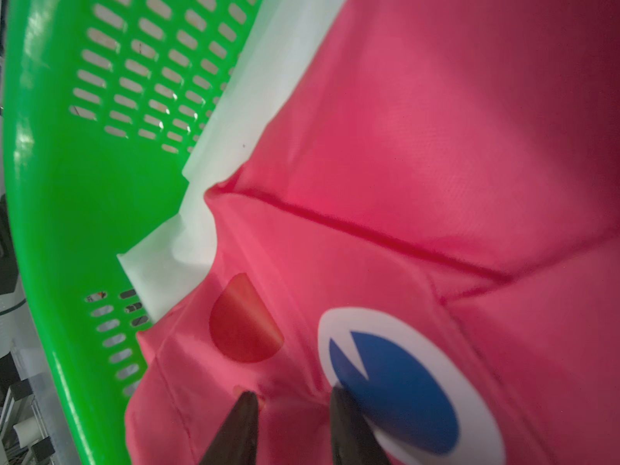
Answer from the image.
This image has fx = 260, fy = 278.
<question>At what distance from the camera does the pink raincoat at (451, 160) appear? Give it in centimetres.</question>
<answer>5.9 centimetres</answer>
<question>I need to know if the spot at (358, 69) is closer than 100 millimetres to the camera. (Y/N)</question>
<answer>Y</answer>
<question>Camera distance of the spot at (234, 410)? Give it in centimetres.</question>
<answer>7.7 centimetres</answer>
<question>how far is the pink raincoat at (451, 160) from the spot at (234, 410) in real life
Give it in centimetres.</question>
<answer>8.7 centimetres</answer>
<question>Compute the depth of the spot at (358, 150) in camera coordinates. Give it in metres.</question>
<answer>0.069 metres</answer>
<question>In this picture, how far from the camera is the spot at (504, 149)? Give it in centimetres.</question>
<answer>5.6 centimetres</answer>
